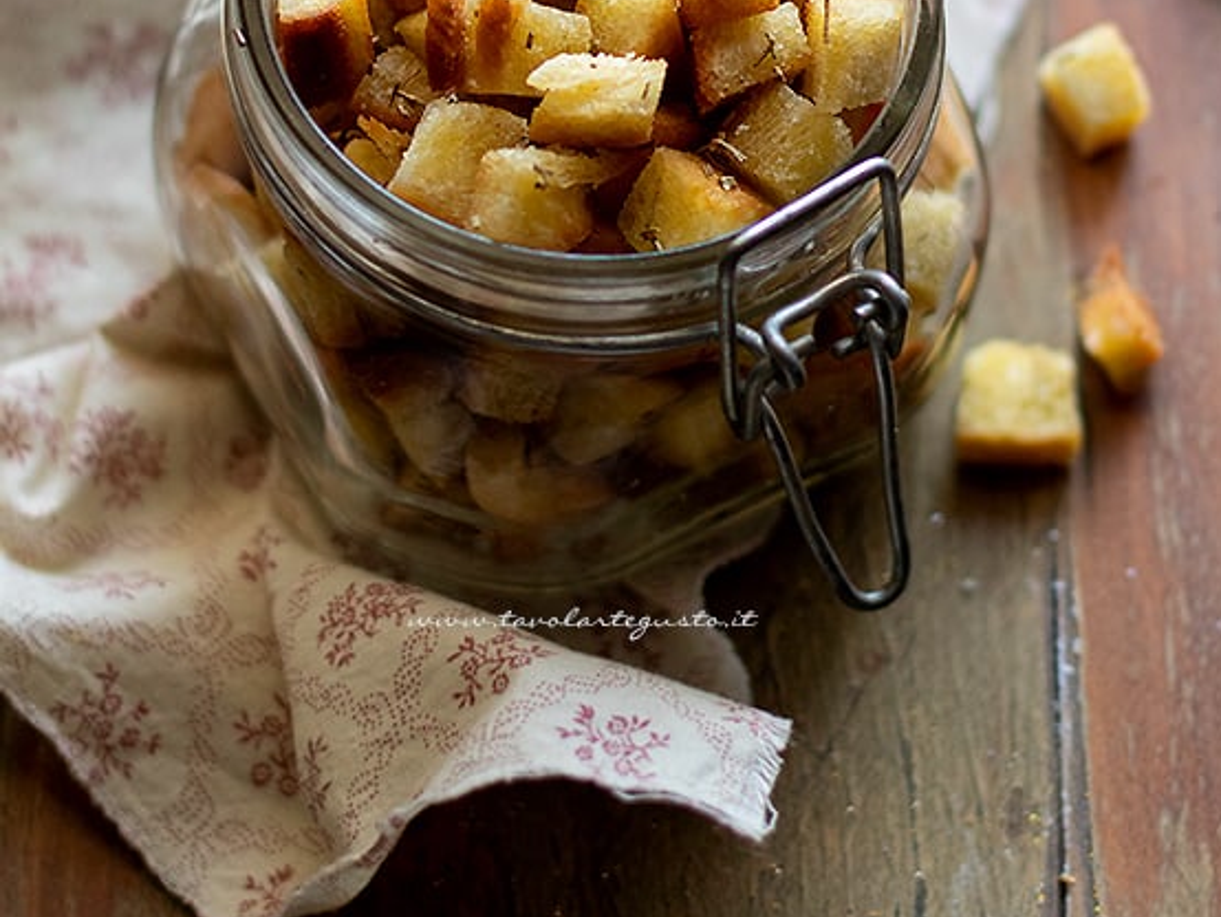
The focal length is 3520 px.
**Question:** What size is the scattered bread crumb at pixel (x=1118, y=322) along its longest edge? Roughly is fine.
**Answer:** Around 21 millimeters

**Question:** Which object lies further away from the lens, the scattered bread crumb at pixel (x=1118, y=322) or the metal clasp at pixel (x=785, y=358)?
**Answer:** The scattered bread crumb

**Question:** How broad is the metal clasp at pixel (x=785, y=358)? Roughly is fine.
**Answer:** Around 23 millimeters

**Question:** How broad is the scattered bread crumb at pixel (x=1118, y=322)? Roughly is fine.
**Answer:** Around 12 millimeters

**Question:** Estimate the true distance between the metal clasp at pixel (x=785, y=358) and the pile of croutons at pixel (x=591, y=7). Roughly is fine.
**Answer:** Around 55 millimeters

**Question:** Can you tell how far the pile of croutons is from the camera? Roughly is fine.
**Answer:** Around 464 millimeters

